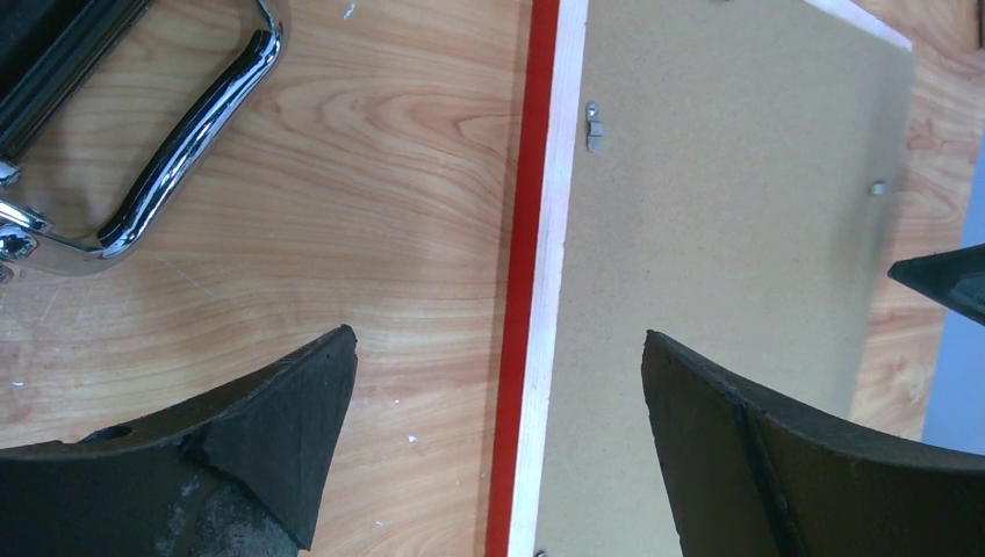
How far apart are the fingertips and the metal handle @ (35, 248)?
122 millimetres.
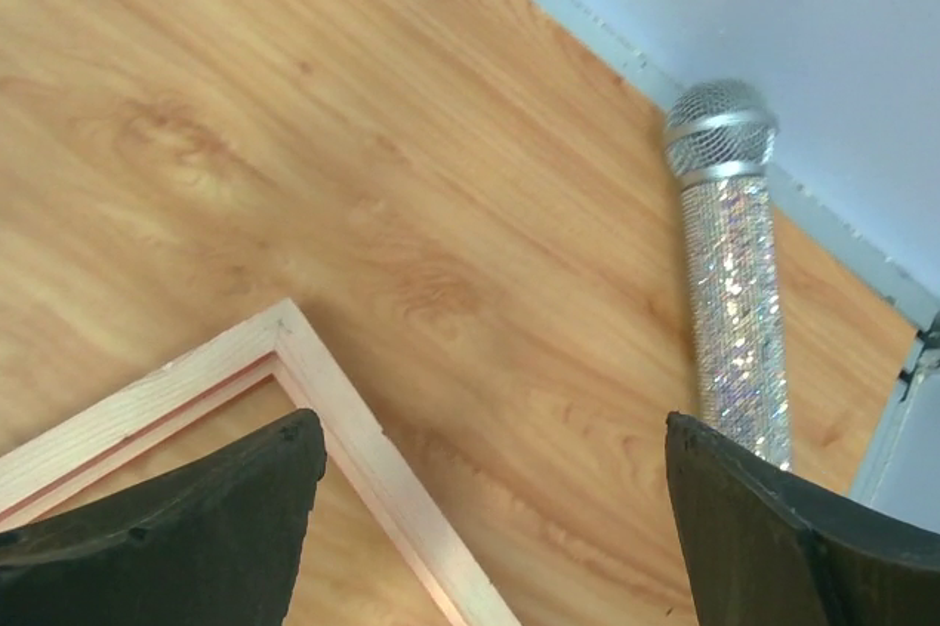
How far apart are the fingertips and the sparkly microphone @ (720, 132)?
203 millimetres.
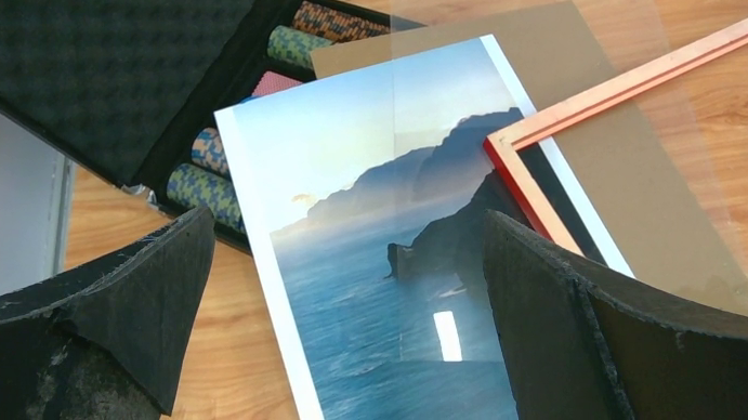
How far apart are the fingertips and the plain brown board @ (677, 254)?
388 millimetres.
